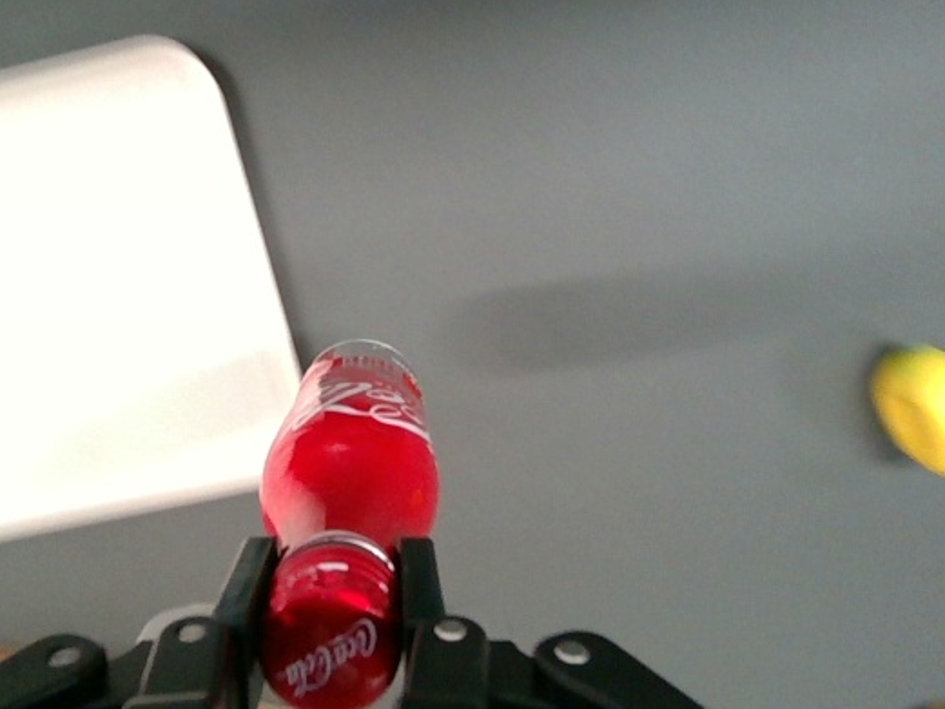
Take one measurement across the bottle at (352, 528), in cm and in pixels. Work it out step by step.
Actual size ≈ 4.3 cm
Edge pixels: (265, 527), (430, 529)
Apparent size = √((430 − 265)² + (529 − 527)²) = 165 px
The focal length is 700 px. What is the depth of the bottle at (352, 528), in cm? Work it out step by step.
Distance from the camera = focal length × actual size ÷ apparent size = 700 × 4.3 ÷ 165 = 18.2 cm
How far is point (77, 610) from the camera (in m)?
0.48
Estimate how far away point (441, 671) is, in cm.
9.7
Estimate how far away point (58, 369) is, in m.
0.43
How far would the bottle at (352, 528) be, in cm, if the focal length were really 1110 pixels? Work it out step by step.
Distance from the camera = focal length × actual size ÷ apparent size = 1110 × 4.3 ÷ 165 = 28.9 cm
